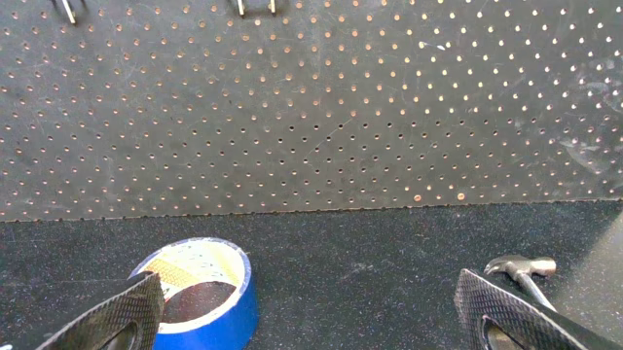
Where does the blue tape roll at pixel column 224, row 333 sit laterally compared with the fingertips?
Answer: 5.9 centimetres left
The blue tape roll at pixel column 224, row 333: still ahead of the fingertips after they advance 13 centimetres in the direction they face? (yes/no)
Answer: No
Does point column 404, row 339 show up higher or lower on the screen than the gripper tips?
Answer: Lower
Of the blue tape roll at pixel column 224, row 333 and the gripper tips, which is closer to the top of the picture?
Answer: The gripper tips
